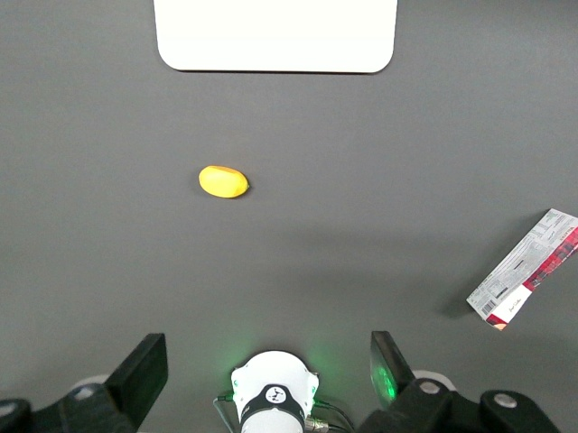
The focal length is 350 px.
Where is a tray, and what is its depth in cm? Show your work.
Location: (275, 36)
Opposite edges: (157, 36), (394, 36)
Apparent span = 394 − 157 = 237 px
Physical span ≈ 36.5 cm
Depth = focal length × physical span ÷ apparent span = 350 × 36.5 ÷ 237 = 53.9 cm
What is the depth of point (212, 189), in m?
0.587
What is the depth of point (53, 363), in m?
0.728
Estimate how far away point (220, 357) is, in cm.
71.9
